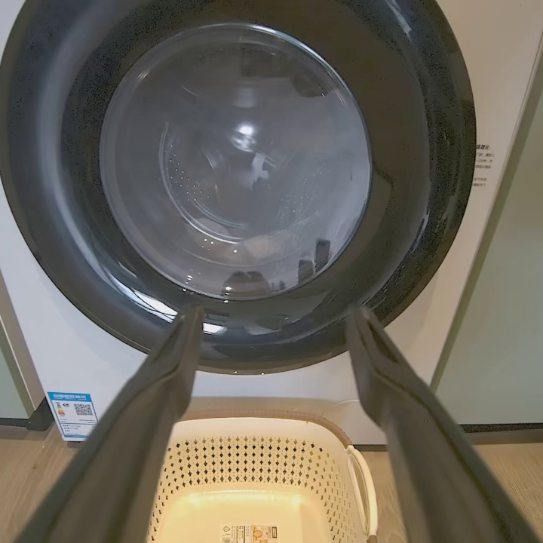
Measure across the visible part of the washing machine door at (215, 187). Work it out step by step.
Real span ≈ 46.8 cm
Opposite edges: (4, 187), (468, 187)
Span in the image = 468 - 4 = 464 px
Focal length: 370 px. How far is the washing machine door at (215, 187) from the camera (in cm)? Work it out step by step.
Distance from the camera = focal length × real span / span in the image = 370 × 46.8 / 464 = 37.3 cm
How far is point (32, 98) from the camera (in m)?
0.34
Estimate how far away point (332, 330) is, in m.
0.45
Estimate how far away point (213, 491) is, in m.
0.57
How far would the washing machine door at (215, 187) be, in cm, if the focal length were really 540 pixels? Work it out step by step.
Distance from the camera = focal length × real span / span in the image = 540 × 46.8 / 464 = 54.5 cm
